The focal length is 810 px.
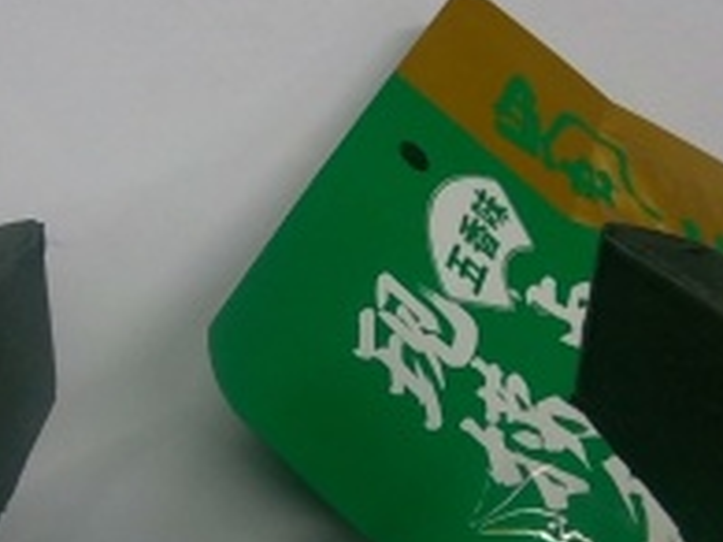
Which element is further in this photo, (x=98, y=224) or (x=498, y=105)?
(x=498, y=105)

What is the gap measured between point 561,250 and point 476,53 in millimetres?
59

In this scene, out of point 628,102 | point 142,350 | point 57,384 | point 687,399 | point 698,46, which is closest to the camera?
point 687,399

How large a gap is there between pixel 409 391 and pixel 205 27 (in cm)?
11.4

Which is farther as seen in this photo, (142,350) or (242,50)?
(242,50)

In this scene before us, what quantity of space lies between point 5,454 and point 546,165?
148 millimetres

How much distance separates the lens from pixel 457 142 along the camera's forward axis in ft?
0.595

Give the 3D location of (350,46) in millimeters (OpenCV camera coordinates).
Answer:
(-4, -60, 218)

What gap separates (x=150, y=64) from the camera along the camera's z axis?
182 millimetres

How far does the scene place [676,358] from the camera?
0.090 metres

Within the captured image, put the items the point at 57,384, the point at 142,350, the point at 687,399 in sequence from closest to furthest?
the point at 687,399 → the point at 57,384 → the point at 142,350

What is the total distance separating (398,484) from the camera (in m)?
0.121

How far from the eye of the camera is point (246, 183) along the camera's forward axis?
0.168 m

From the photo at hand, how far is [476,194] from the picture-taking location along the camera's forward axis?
0.175m

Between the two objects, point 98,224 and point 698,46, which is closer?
point 98,224

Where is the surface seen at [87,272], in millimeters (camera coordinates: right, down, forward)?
(-49, 0, 138)

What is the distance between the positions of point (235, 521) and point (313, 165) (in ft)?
0.284

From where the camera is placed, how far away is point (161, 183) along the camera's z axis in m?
0.159

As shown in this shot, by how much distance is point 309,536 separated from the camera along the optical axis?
12.2cm

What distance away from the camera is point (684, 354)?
0.292 ft

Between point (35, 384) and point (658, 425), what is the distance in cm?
7.2

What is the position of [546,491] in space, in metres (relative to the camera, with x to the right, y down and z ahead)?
(0.029, 0.035, 0.132)

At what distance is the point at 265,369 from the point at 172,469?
0.076 ft
